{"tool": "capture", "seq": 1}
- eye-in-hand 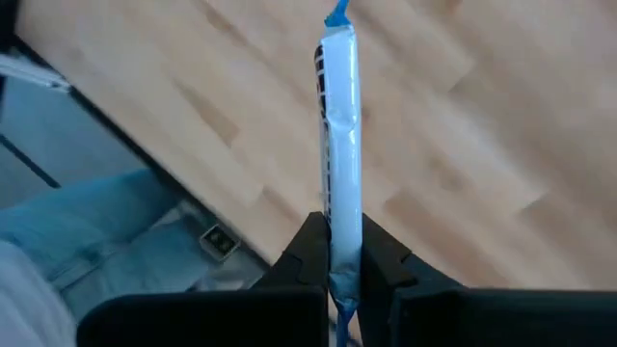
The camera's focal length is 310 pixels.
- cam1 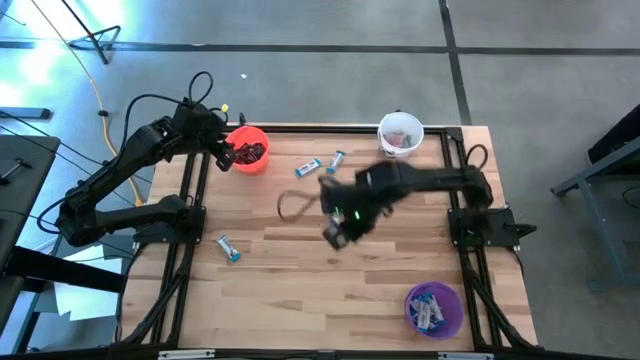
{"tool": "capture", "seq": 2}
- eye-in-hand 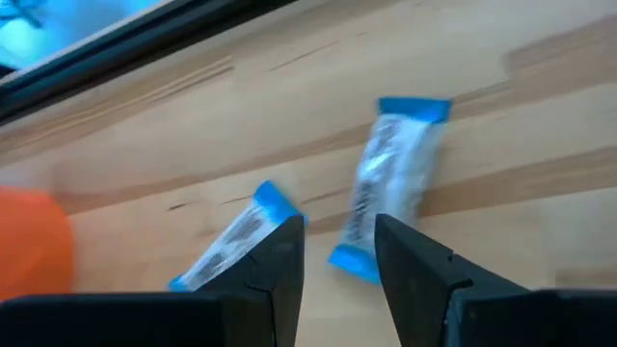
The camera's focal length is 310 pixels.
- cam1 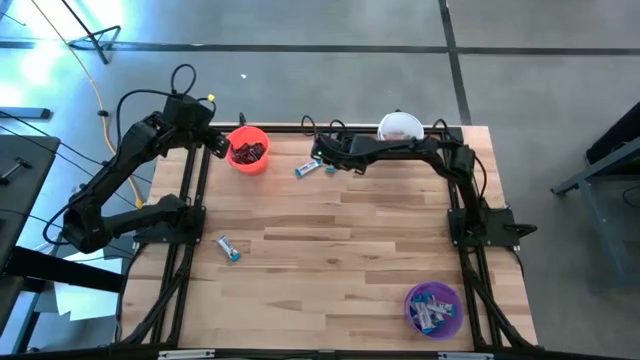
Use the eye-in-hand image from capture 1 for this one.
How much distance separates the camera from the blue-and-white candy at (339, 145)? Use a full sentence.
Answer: From the lens, the blue-and-white candy at (339, 145) is about 7.8 cm away.
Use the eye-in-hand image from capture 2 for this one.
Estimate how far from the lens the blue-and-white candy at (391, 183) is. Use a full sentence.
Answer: The distance between the camera and the blue-and-white candy at (391, 183) comes out to 14.0 cm.
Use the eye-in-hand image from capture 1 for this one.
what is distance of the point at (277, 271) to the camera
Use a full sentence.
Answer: The photo places the point at (277, 271) at a depth of 6.6 cm.
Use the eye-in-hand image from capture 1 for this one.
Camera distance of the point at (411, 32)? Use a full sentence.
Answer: Measured from the camera, the point at (411, 32) is 29.9 cm away.
